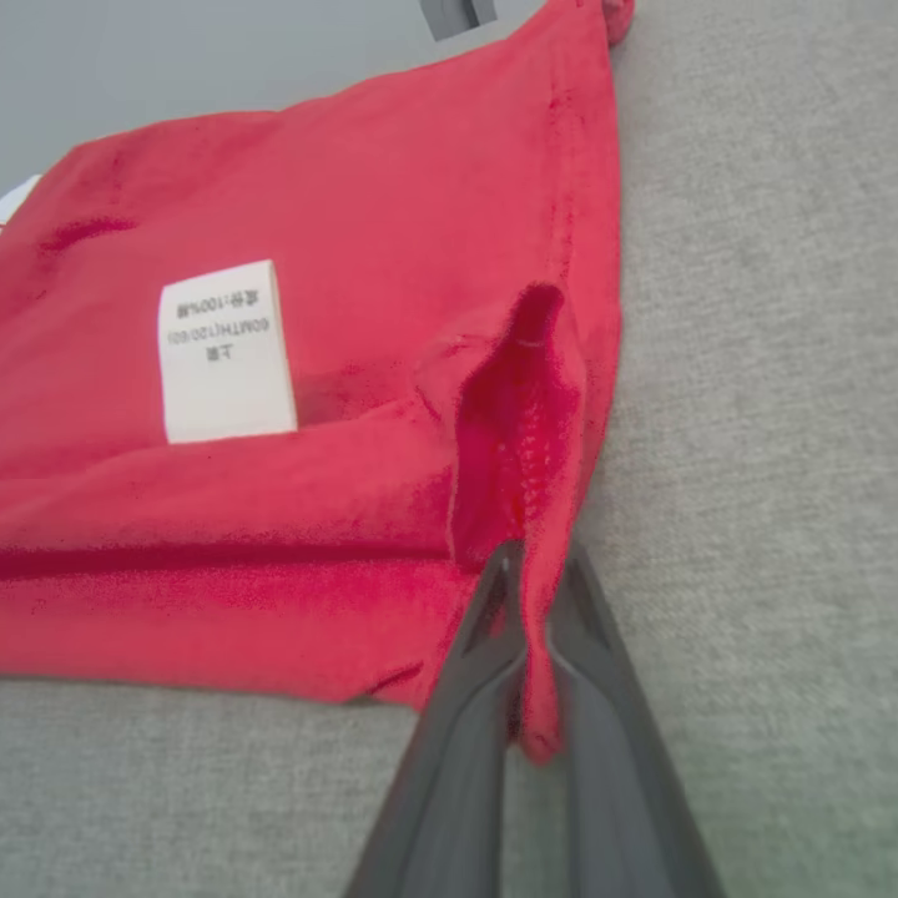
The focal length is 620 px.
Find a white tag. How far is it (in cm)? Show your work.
Position in the image: (222, 347)
Endpoints: (209, 273), (232, 435)
Size in pixels = sqrt((232 - 209)^2 + (435 - 273)^2) = 164 px
Actual size ≈ 3.1 cm
Distance from the camera = focal length * actual size / size in pixels = 620 * 3.1 / 164 = 11.7 cm
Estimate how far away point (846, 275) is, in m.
0.116
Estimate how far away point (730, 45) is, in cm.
18.1
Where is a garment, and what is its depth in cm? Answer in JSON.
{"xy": [34, 534], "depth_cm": 13.5}
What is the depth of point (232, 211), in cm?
21.1
